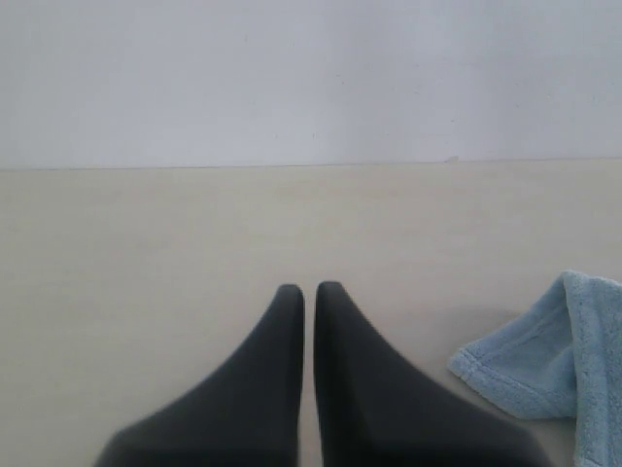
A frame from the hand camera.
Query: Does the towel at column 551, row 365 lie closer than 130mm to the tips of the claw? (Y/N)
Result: N
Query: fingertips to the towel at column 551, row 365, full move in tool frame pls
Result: right: 184mm; down: 168mm; forward: 205mm
